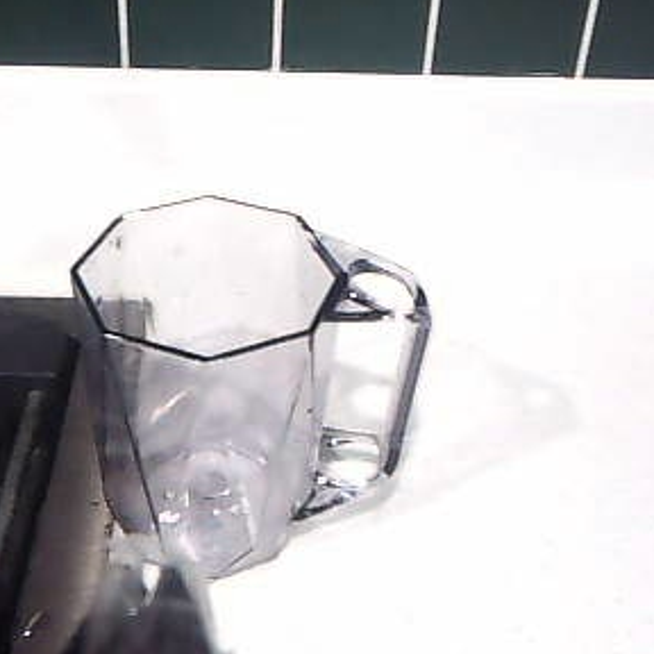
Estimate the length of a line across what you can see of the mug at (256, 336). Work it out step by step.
Physical size ≈ 11.0 cm
Endpoints: (237, 203), (287, 538)
Apparent size = √((287 − 237)² + (538 − 203)²) = 339 px
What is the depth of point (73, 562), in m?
0.34
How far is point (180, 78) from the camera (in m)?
0.52
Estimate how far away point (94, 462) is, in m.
0.37
